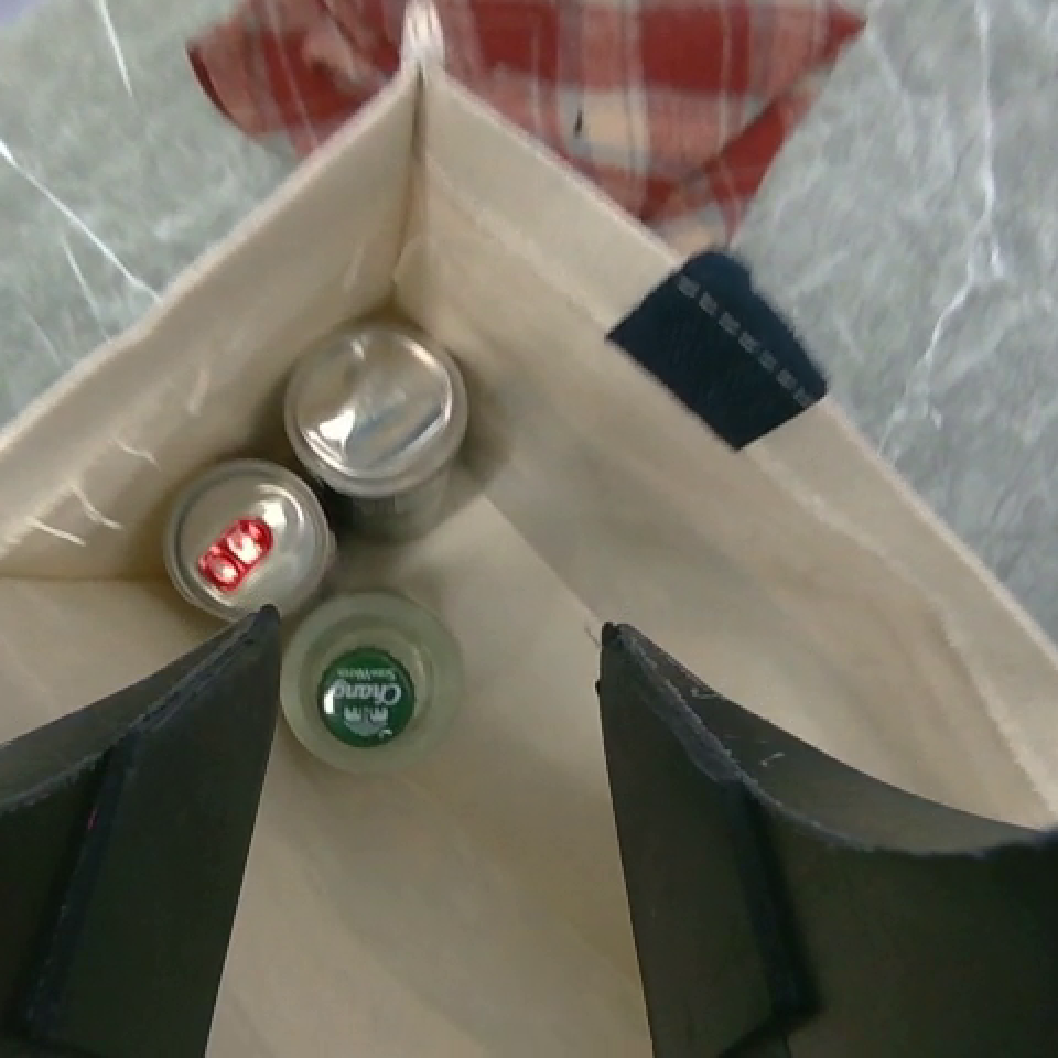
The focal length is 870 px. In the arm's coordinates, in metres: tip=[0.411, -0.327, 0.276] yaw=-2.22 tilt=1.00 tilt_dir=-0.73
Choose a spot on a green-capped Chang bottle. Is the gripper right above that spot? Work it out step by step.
Green-capped Chang bottle: pixel (371, 673)
Spot straight below the gripper: (411, 636)
Error right in the picture ≈ -0.012 m
Error up in the picture ≈ -0.010 m
Picture right, in the arm's axes = (cos(yaw), sin(yaw)) = (cos(-2.22), sin(-2.22)) = (-0.605, -0.797)
Picture up, in the arm's axes = (-sin(yaw), cos(yaw)) = (0.797, -0.605)
Move = error right × picture right + error up × picture up = -0.012 × (-0.605, -0.797) + (-0.010) × (0.797, -0.605) = (-0.001, 0.016) m
Target = tip + move = (0.411, -0.327) + (-0.001, 0.016) = (0.410, -0.311) m
Length of the move = √((-0.001)² + 0.016²) = 0.016 m
Lined up (within 0.02 m)? 0.016 < 0.02, so yes
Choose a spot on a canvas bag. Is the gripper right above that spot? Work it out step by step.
Canvas bag: pixel (801, 563)
Spot straight below the gripper: (411, 636)
Error right in the picture ≈ 0.099 m
Error up in the picture ≈ 0.020 m
Picture right, in the arm's axes = (cos(yaw), sin(yaw)) = (cos(-2.22), sin(-2.22)) = (-0.605, -0.797)
Picture up, in the arm's axes = (-sin(yaw), cos(yaw)) = (0.797, -0.605)
Move = error right × picture right + error up × picture up = 0.099 × (-0.605, -0.797) + 0.020 × (0.797, -0.605) = (-0.044, -0.091) m
Target = tip + move = (0.411, -0.327) + (-0.044, -0.091) = (0.367, -0.418) m
Length of the move = √((-0.044)² + (-0.091)²) = 0.101 m
Lined up (within 0.02 m)? 0.101 ≥ 0.02, so no
